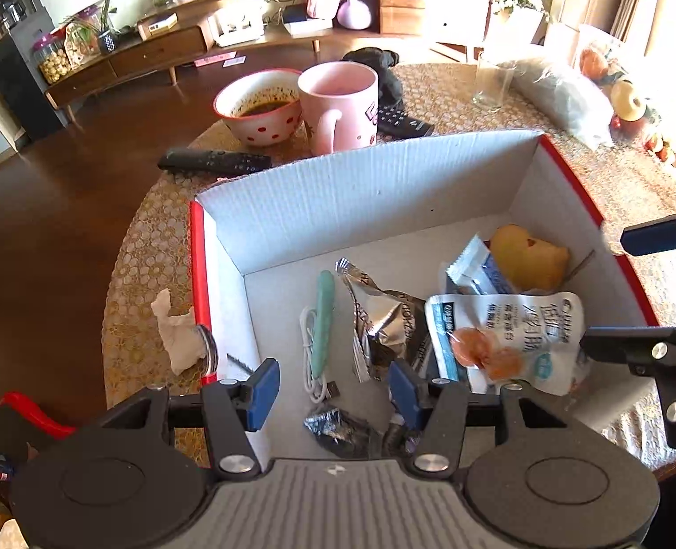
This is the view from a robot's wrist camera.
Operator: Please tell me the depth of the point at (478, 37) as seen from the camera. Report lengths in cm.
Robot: 118.4
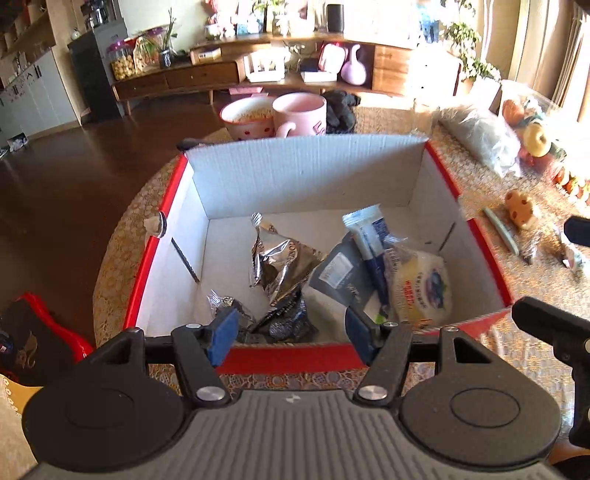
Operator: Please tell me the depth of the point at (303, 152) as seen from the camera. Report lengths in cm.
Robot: 28.7
